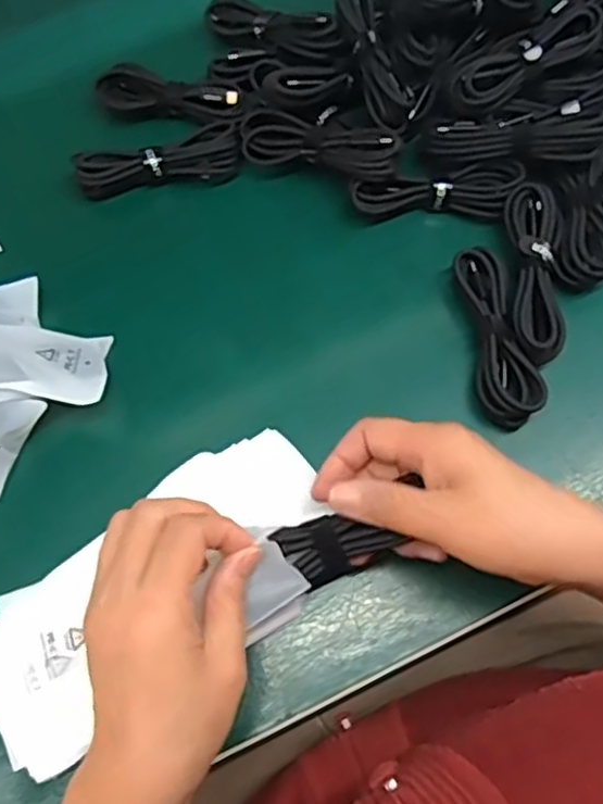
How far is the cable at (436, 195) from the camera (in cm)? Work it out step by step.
Endpoints: (350, 199), (526, 178)
Physical size ≈ 11.3 cm
Size in the image = √((526 - 350)² + (199 - 178)²) = 177 px
Focal length ≈ 710 px
Depth = focal length × physical size / size in the image = 710 × 11.3 / 177 = 45.3 cm
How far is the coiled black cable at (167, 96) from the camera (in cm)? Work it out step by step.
Endpoints: (97, 79), (242, 111)
Physical size ≈ 10.3 cm
Size in the image = √((242 - 97)² + (111 - 79)²) = 148 px
Depth = focal length × physical size / size in the image = 710 × 10.3 / 148 = 49.4 cm
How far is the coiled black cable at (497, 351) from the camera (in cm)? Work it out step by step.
Endpoints: (459, 252), (522, 426)
Physical size ≈ 10.8 cm
Size in the image = √((522 - 459)² + (426 - 252)²) = 185 px
Depth = focal length × physical size / size in the image = 710 × 10.8 / 185 = 41.4 cm
